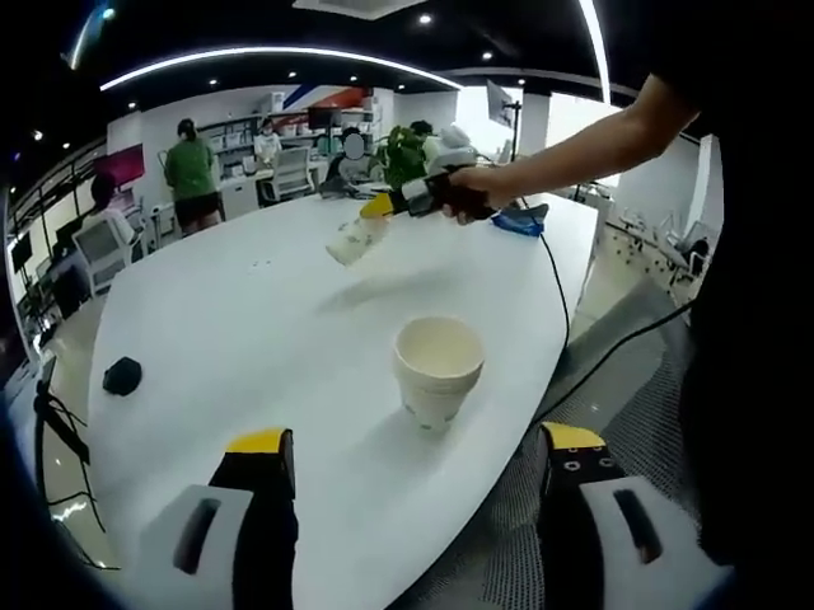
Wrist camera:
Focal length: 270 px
<question>Stretching a string straight from the camera to each, which of the paper cup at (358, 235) or the plant needs less string?</question>
<answer>the paper cup</answer>
<question>In a camera frame with z pointing forward, is the z-offset from the plant to the paper cup negative or positive?</question>
<answer>negative</answer>
